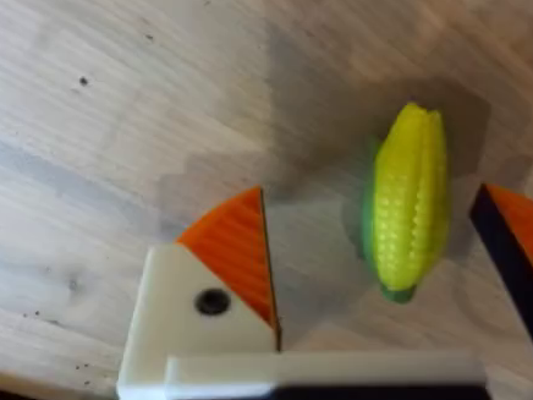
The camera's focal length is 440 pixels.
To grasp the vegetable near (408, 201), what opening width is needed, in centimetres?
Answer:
It's about 3.7 cm across.
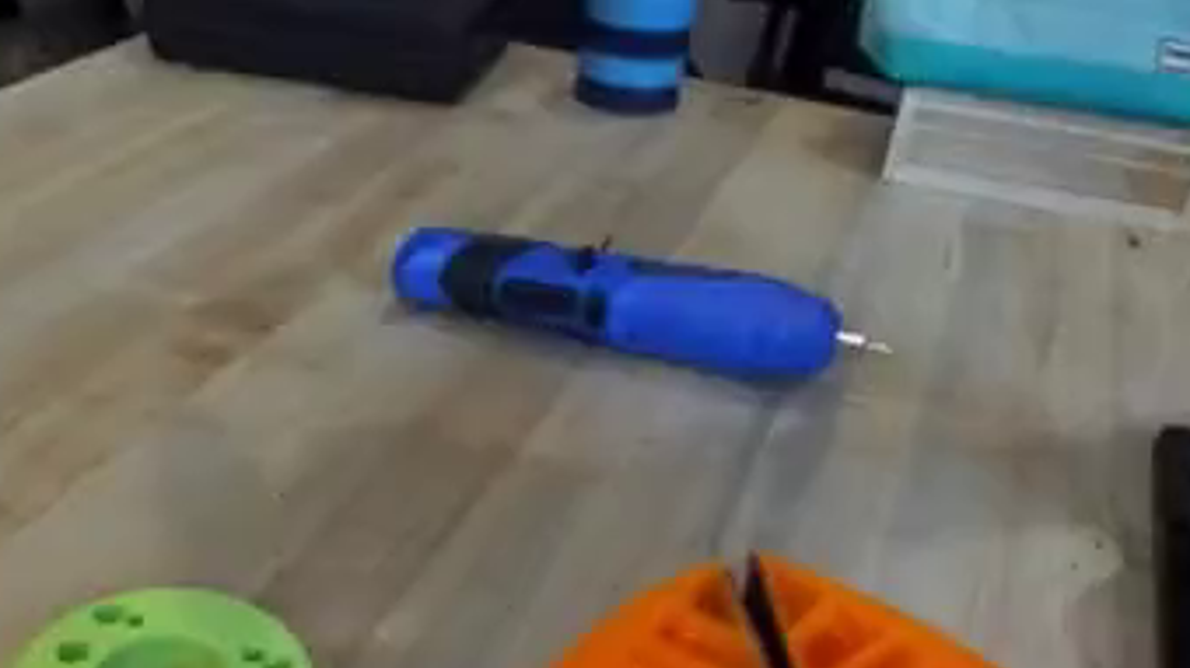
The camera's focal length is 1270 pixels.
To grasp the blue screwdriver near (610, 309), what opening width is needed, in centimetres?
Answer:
It's about 4.2 cm across.
